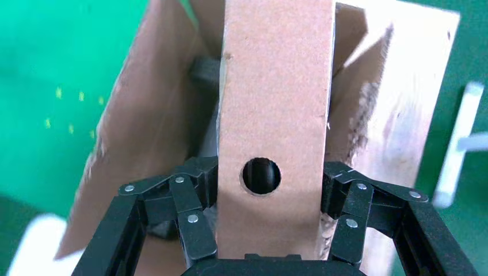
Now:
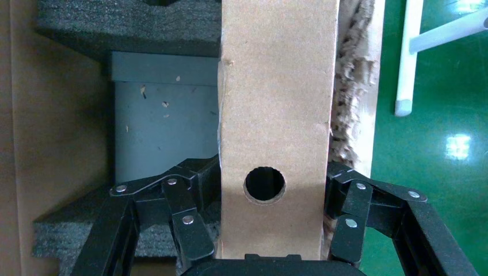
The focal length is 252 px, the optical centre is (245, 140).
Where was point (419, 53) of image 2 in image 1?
[467, 153]
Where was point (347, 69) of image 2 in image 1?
[354, 139]
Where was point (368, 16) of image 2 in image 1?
[368, 117]
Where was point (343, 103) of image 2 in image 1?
[349, 156]
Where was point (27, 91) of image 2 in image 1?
[173, 106]
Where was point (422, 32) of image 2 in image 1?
[472, 135]
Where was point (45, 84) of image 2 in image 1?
[181, 103]
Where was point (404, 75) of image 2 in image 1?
[447, 169]
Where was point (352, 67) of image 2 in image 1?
[357, 139]
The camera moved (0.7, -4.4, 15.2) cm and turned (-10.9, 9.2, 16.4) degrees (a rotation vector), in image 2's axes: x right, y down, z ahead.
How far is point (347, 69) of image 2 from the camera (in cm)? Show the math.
Same point in image 1: (354, 139)
Lens distortion: small
Corrected for the turn = (354, 139) rotated by (10.9, -9.2, -16.4) degrees = (300, 68)
Disparity in x = 300 − 347 = -47 px
Pixels from centre = 300 − 245 = 55 px
Depth = (focal length × move right − pixels from centre × move ahead) ÷ disparity = (252 × 0.7 − 55 × 15.2) ÷ (-47) = (176.4 − 836) ÷ (-47) = -659.6 ÷ (-47) = 14.0 cm
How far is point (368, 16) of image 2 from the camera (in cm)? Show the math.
Same point in image 1: (368, 117)
Lens distortion: small
Corrected for the turn = (368, 117) rotated by (10.9, -9.2, -16.4) degrees = (308, 42)
Disparity in x = 308 − 368 = -60 px
Pixels from centre = 308 − 245 = 63 px
Depth = (focal length × move right − pixels from centre × move ahead) ÷ disparity = (252 × 0.7 − 63 × 15.2) ÷ (-60) = (176.4 − 957.6) ÷ (-60) = -781.2 ÷ (-60) = 13.0 cm
